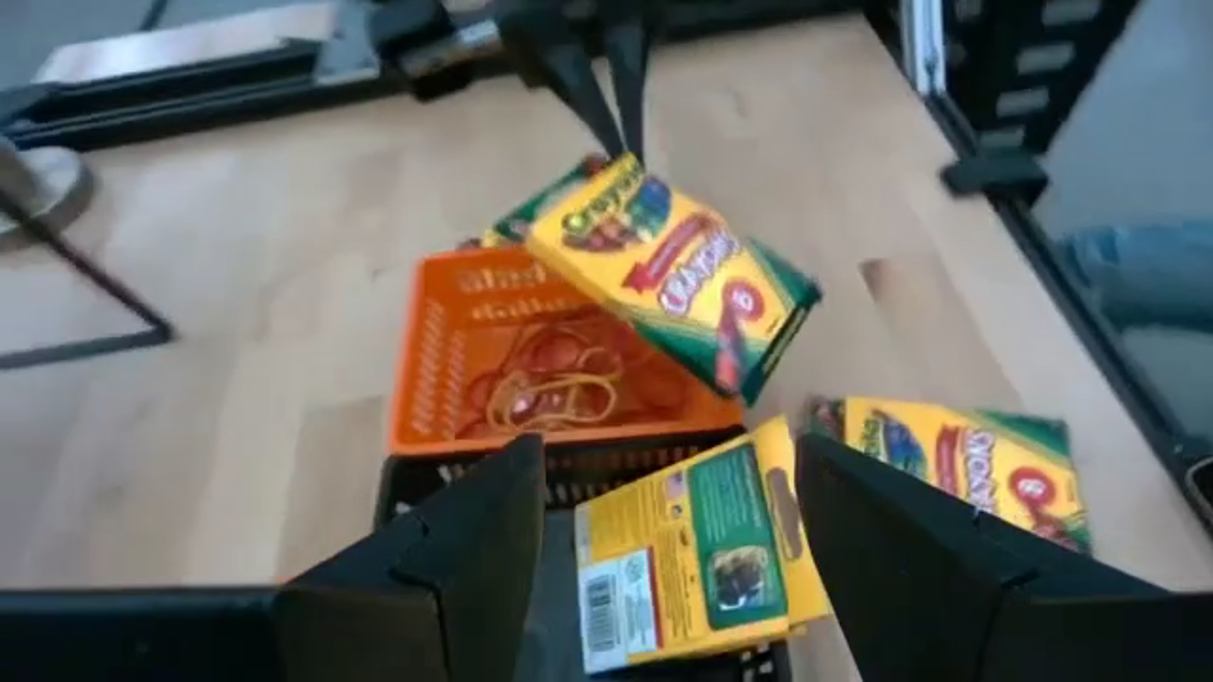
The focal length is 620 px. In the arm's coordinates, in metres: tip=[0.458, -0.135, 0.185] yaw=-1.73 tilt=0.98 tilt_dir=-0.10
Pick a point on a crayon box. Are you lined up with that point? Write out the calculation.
Crayon box: at (692, 550)
Spot straight below the gripper: (676, 627)
Error right in the image ≈ 0.008 m
Error up in the image ≈ 0.027 m
Image right, in the arm's axes = (cos(yaw), sin(yaw)) = (cos(-1.73), sin(-1.73)) = (-0.159, -0.987)
Image up, in the arm's axes = (-sin(yaw), cos(yaw)) = (0.987, -0.159)
Move = error right × image right + error up × image up = 0.008 × (-0.159, -0.987) + 0.027 × (0.987, -0.159) = (0.025, -0.012) m
Target = tip + move = (0.458, -0.135) + (0.025, -0.012) = (0.483, -0.147) m
Length of the move = √(0.025² + (-0.012)²) = 0.028 m
Lined up (within 0.02 m)? 0.028 ≥ 0.02, so no
